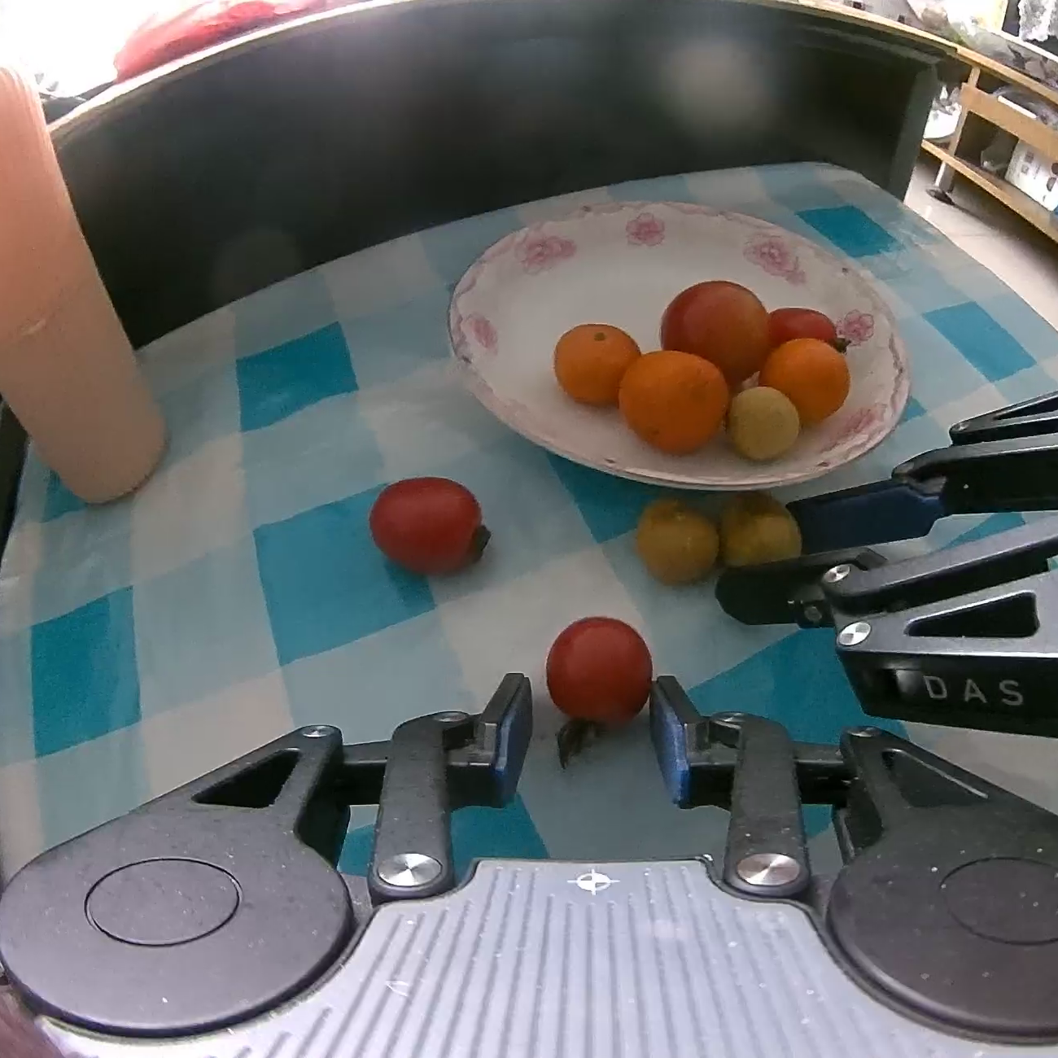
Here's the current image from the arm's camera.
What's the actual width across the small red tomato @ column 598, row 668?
2.6 cm.
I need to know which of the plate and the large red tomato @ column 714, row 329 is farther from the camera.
The plate.
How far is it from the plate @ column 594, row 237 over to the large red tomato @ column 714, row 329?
10.7 cm.
